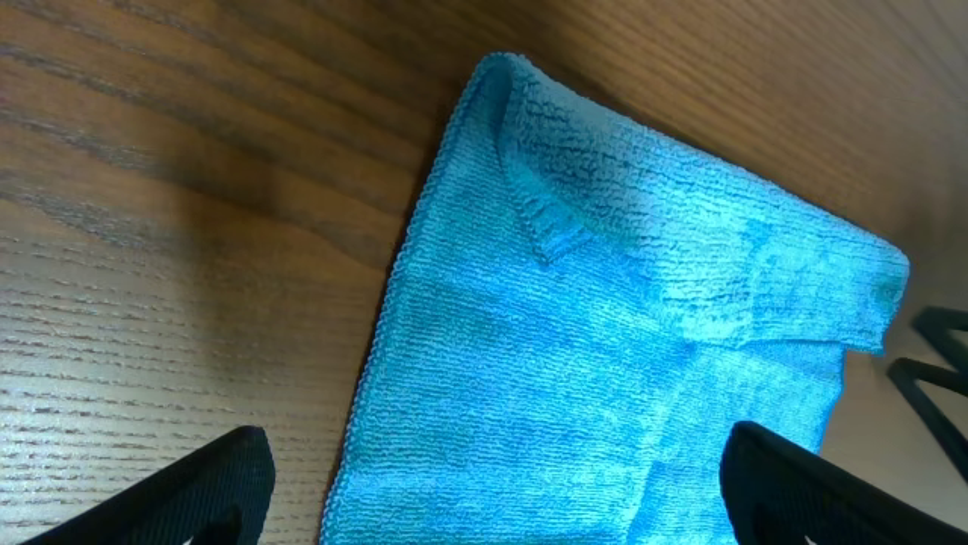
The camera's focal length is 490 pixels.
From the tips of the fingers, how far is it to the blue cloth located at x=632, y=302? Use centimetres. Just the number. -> 13.3
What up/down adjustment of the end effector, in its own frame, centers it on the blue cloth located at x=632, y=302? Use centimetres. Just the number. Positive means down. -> 3.1
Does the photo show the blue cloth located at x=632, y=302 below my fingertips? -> no
